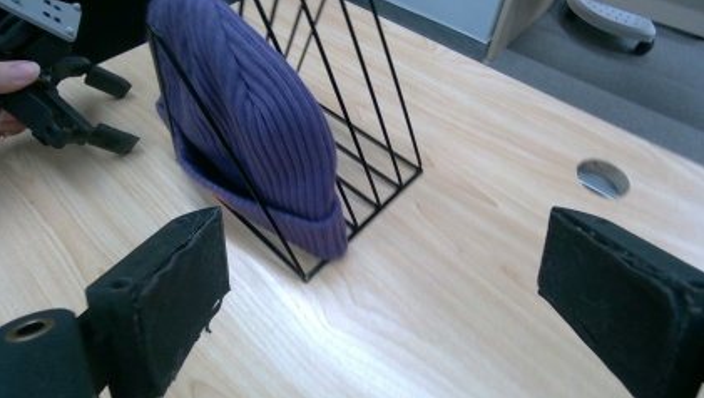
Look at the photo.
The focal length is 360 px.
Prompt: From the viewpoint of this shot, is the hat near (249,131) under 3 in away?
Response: Nope

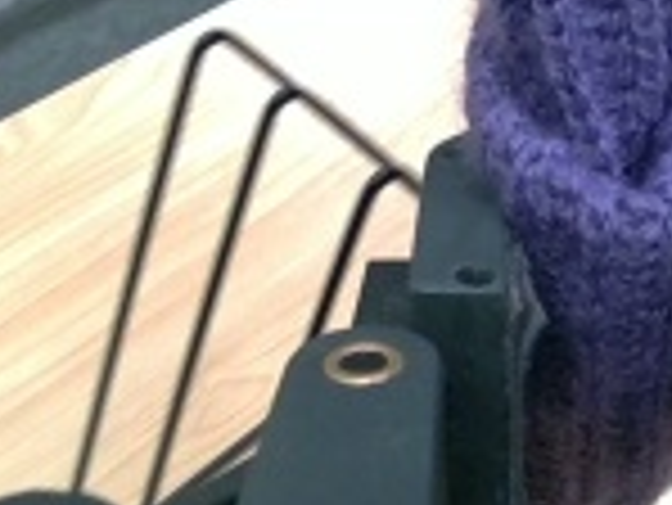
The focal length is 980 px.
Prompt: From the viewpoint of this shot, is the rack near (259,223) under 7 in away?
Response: Nope

